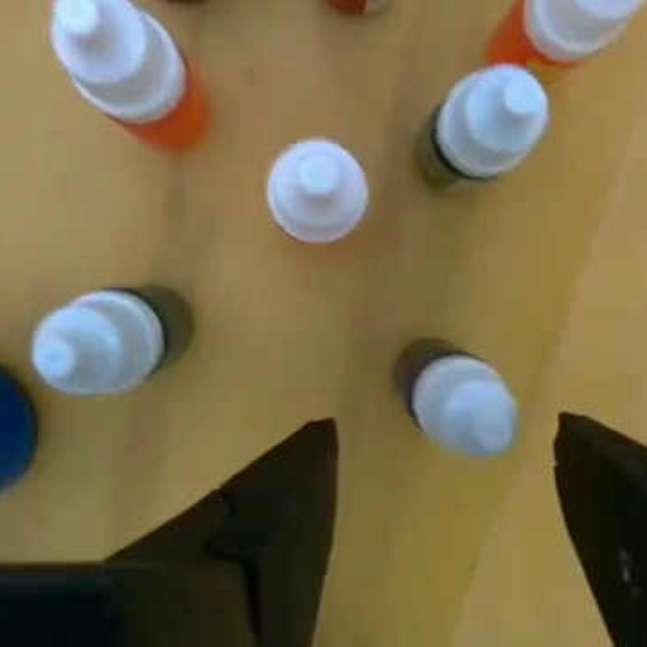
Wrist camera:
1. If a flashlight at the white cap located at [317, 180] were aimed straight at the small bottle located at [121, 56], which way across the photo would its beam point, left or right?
left
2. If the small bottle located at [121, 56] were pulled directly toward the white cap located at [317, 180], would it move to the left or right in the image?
right
